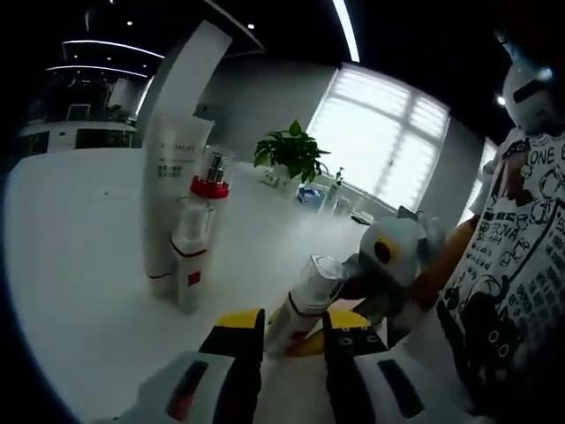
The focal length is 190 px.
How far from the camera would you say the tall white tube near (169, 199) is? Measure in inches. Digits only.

5.2

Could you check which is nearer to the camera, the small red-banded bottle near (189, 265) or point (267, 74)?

small red-banded bottle near (189, 265)

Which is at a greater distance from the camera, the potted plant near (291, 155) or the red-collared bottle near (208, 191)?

potted plant

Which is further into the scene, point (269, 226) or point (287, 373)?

point (269, 226)

